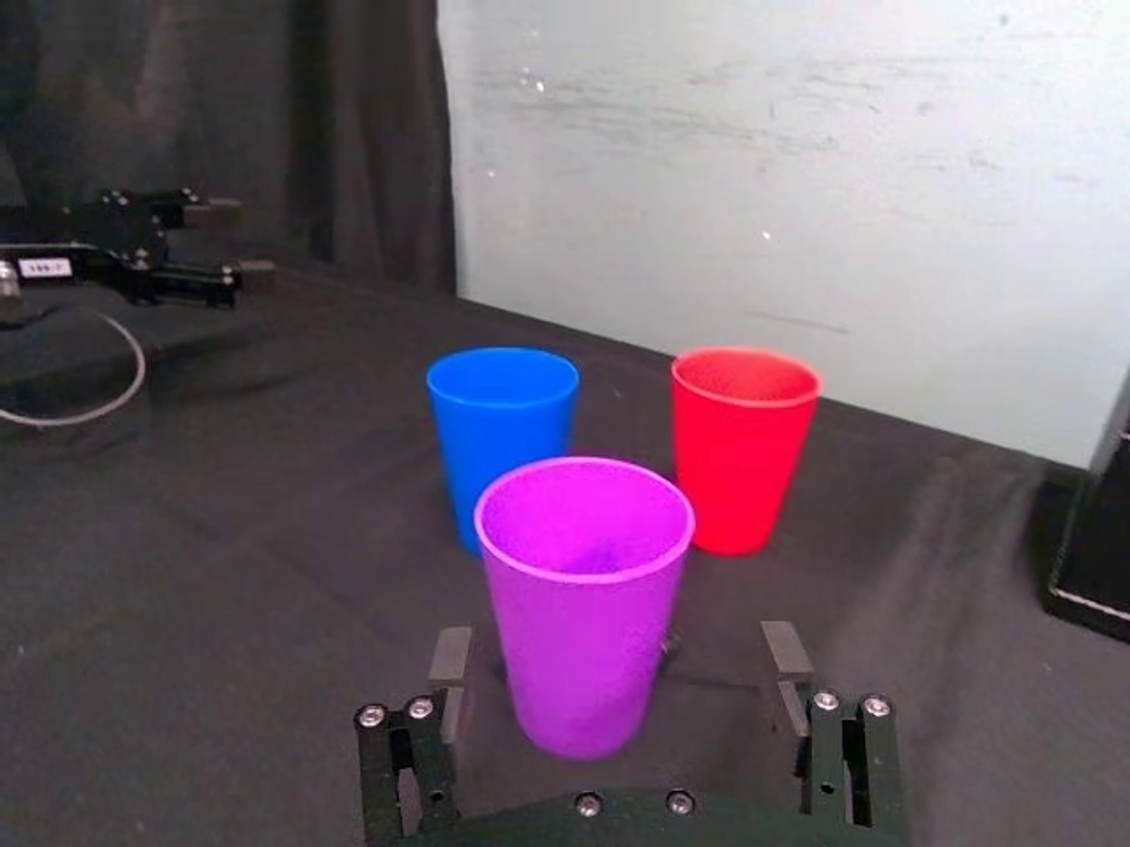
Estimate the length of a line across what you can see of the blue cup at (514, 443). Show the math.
Physical size ≈ 5.3 cm
Opposite edges: (444, 458), (569, 433)
Size in the image = √((569 - 444)² + (458 - 433)²) = 127 px
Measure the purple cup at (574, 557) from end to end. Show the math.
Physical size ≈ 9.3 cm
Opposite edges: (528, 736), (600, 459)
Size in the image = √((600 - 528)² + (736 - 459)²) = 286 px
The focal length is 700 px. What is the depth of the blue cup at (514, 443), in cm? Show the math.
Depth = focal length · physical size / size in the image = 700 · 5.3 / 127 = 29.2 cm
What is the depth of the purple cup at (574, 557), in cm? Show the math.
Depth = focal length · physical size / size in the image = 700 · 9.3 / 286 = 22.8 cm
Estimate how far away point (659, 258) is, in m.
0.847
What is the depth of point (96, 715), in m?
0.230
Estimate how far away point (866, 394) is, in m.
0.757
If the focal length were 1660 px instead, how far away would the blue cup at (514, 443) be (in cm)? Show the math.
Depth = focal length · physical size / size in the image = 1660 · 5.3 / 127 = 69.3 cm
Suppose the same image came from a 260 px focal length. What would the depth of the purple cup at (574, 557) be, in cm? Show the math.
Depth = focal length · physical size / size in the image = 260 · 9.3 / 286 = 8.5 cm
